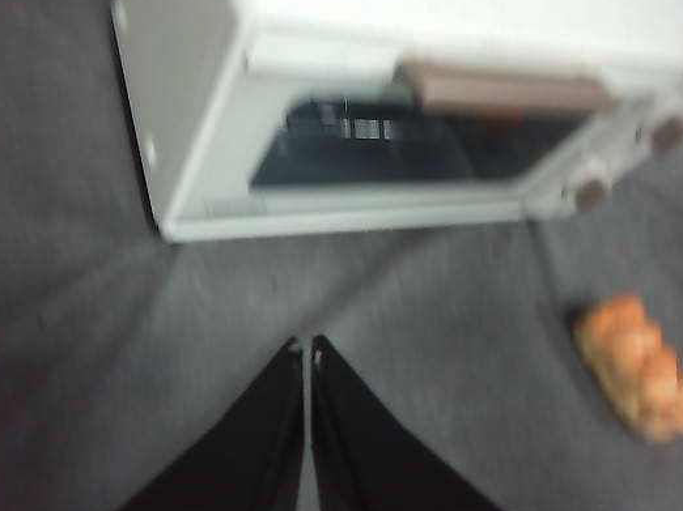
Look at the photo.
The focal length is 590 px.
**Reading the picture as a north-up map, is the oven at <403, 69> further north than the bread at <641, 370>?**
yes

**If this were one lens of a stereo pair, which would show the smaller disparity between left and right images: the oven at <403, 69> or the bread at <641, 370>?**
the bread

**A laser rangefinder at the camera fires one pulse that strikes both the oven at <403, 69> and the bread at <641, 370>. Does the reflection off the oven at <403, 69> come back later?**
no

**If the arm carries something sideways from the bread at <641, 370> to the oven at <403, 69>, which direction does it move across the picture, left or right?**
left

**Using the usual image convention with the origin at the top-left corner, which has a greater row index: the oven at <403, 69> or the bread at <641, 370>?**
the bread

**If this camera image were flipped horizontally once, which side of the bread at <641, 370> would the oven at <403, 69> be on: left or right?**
right

